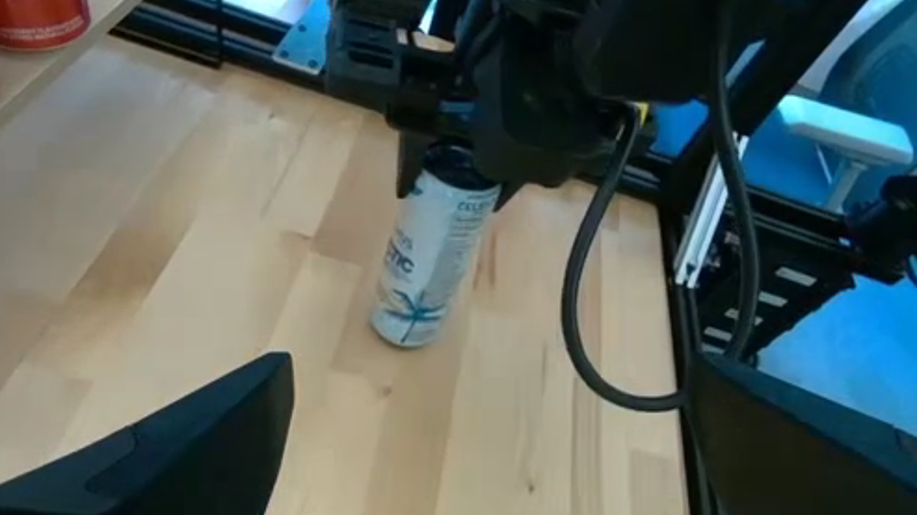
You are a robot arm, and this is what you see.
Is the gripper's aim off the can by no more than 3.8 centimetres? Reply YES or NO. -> NO.
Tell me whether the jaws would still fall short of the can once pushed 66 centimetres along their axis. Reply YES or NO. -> NO.
